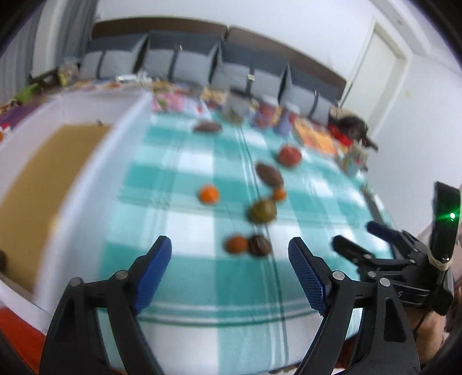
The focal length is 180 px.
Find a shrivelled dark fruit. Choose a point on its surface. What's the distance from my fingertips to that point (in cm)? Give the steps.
Where the fingertips would meet: at (228, 237), depth ≈ 13.1 cm
Shrivelled dark fruit: at (259, 245), depth ≈ 24.1 cm
Ahead = object depth − fingertip depth = 24.1 − 13.1 = 11.0 cm
Right of the fingertips ≈ 4.3 cm
Down from the fingertips ≈ 4.2 cm
Total distance = √(ahead² + right² + down²) = √(11.0² + 4.3² + 4.2²) = 12.5 cm
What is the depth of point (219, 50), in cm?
103.9
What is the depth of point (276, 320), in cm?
18.7
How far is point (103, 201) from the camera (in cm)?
19.3
